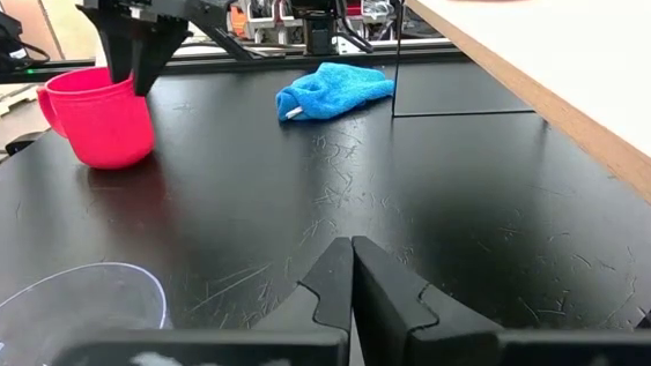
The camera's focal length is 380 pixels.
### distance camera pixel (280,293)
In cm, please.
25.2 centimeters.

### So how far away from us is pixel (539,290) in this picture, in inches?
9.8 inches.

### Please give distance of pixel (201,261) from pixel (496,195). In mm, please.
257 millimeters.

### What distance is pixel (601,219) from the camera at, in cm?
30.6 centimeters.

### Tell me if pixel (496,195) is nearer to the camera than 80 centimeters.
Yes.

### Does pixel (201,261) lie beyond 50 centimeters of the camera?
No.

